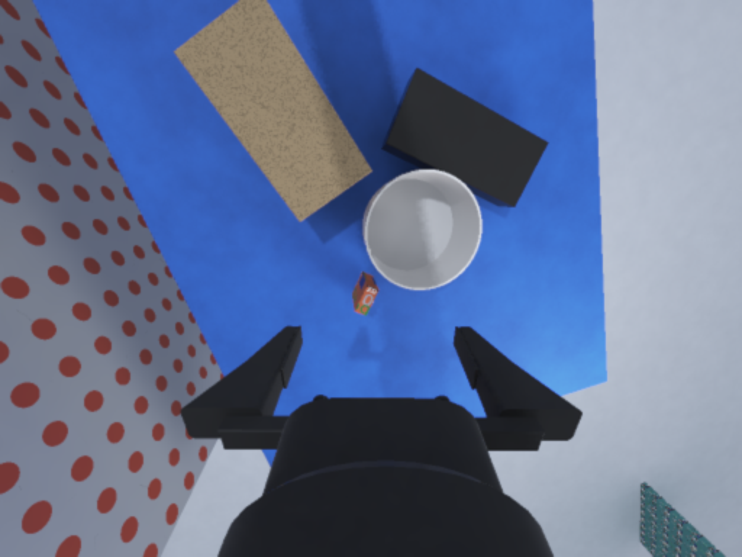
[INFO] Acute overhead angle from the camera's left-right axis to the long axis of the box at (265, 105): 56 degrees
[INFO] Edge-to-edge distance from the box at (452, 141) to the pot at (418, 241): 0.6 centimetres
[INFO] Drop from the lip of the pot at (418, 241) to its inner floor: 6.2 centimetres
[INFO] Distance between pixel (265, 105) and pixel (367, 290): 18.1 centimetres
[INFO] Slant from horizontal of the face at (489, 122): 0 degrees
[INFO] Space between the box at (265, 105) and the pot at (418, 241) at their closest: 1.8 centimetres
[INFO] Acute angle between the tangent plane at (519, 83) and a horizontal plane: 0 degrees
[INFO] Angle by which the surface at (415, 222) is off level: 0 degrees
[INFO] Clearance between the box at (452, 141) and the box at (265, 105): 3.0 centimetres
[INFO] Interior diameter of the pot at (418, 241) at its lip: 11.2 centimetres
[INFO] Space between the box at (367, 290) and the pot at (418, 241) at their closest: 1.5 centimetres
